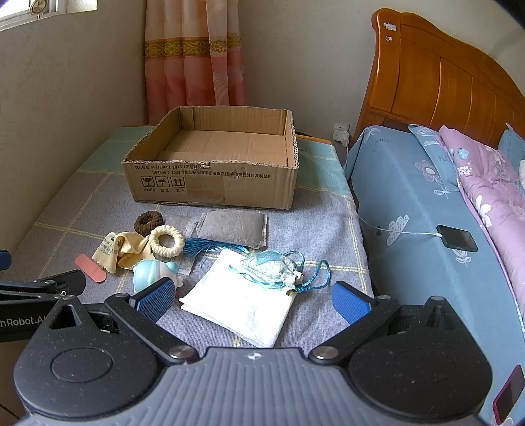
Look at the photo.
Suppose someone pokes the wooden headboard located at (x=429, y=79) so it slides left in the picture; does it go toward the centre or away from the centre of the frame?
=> toward the centre
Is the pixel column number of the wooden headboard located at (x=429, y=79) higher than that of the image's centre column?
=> yes
